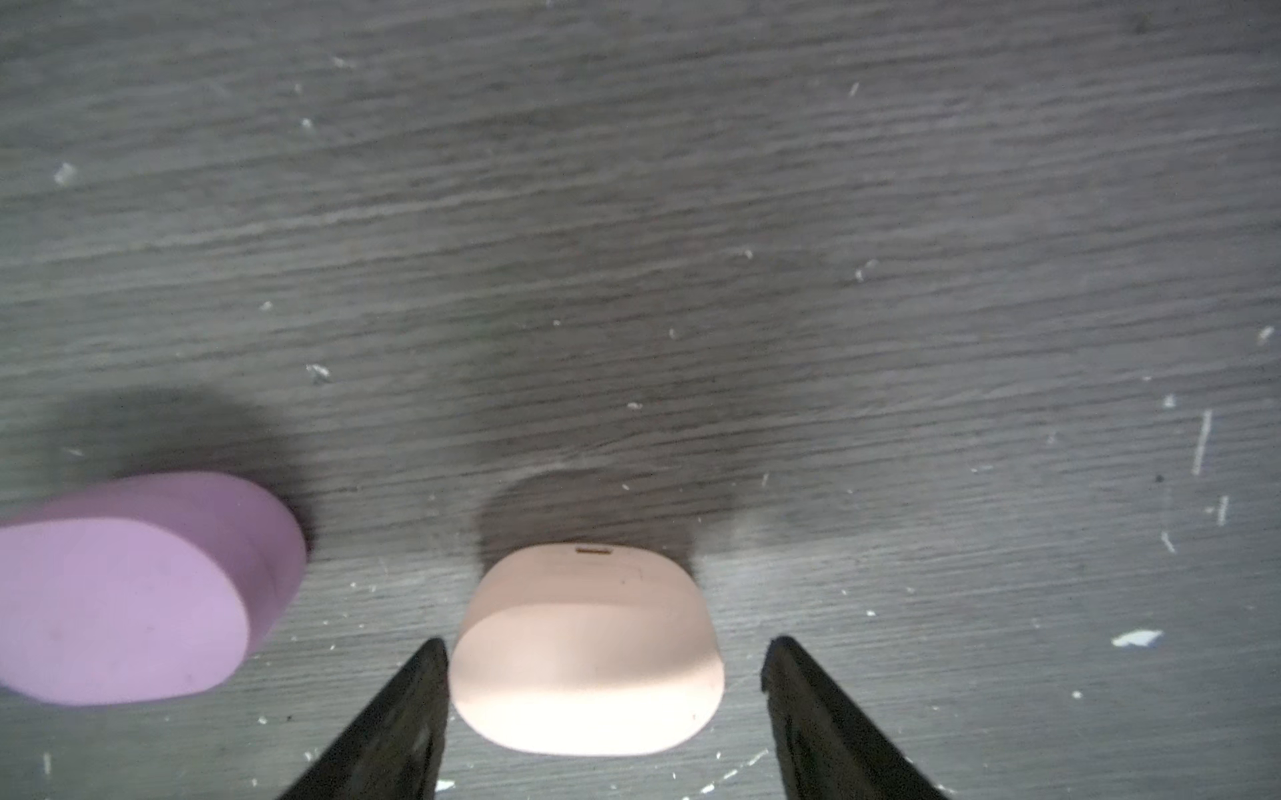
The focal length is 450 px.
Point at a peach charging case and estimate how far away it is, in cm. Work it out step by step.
Position in the image: (584, 665)
Edge pixels: (454, 649), (718, 649)
Span in the image = 718 - 454 = 264 px
Actual span: about 5.5 cm
Distance = focal length * actual span / span in the image = 450 * 5.5 / 264 = 9.4 cm
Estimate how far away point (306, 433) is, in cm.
10.1
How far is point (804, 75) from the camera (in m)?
0.082
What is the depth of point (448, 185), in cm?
8.6
